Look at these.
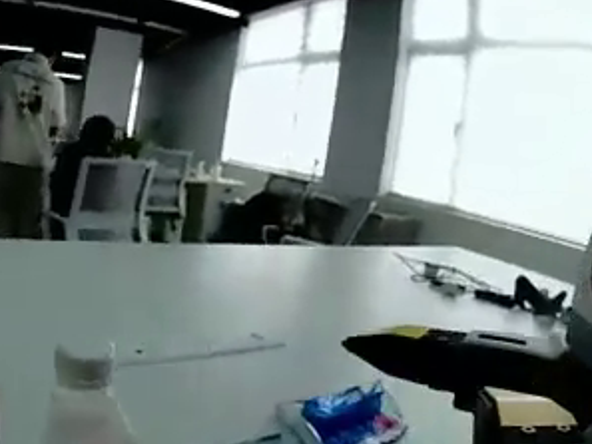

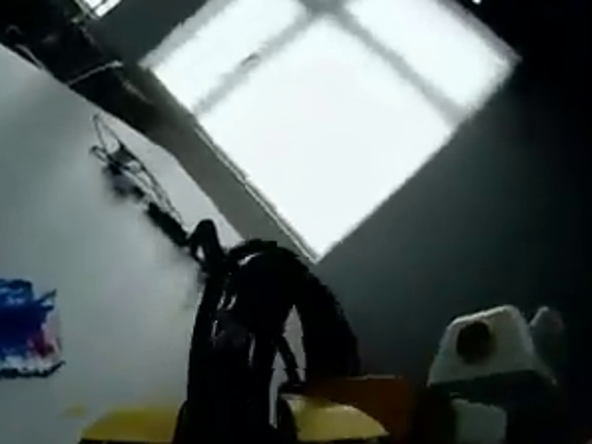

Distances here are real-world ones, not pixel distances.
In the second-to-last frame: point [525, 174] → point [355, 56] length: 169 cm
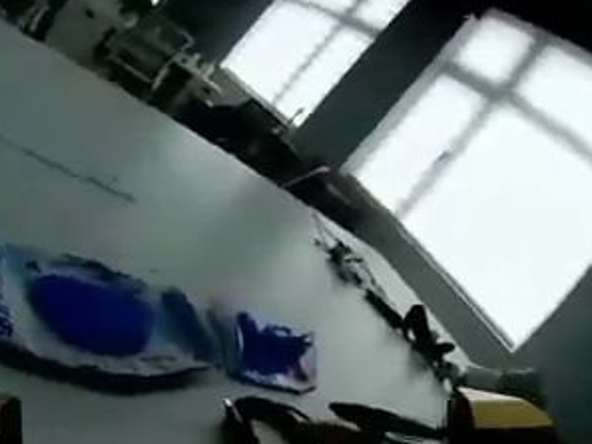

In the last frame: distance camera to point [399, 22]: 310 cm
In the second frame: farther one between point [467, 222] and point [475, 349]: Point [467, 222]
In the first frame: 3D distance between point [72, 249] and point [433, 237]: 232 cm
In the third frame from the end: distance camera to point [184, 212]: 344 cm
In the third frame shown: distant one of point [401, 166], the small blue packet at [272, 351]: Point [401, 166]
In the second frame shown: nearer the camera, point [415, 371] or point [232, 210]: Point [415, 371]
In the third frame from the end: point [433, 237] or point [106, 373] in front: Point [106, 373]
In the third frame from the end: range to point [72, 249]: 89 cm
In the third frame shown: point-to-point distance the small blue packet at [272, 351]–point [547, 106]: 252 cm
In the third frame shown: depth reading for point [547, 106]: 221 cm
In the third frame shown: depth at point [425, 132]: 272 cm
